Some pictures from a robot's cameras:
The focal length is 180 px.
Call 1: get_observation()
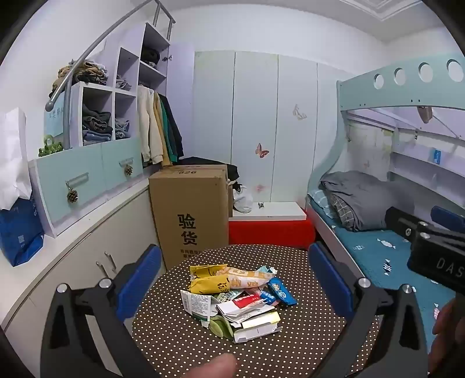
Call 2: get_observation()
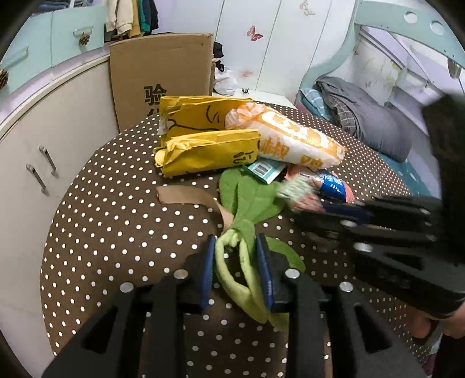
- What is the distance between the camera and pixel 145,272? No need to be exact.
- Approximately 10 cm
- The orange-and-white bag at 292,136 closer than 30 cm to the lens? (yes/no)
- Yes
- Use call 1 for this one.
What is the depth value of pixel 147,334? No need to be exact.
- Approximately 25 cm
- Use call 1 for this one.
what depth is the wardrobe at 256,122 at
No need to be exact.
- Approximately 150 cm
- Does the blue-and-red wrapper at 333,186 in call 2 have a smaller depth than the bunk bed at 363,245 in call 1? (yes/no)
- Yes
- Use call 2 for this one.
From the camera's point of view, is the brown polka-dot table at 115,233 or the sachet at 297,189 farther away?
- The sachet
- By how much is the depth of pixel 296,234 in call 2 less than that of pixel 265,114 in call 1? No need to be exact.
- 133 cm
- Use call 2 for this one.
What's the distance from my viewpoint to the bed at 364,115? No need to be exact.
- Approximately 87 cm
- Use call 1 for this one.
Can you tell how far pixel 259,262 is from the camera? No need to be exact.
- Approximately 49 cm
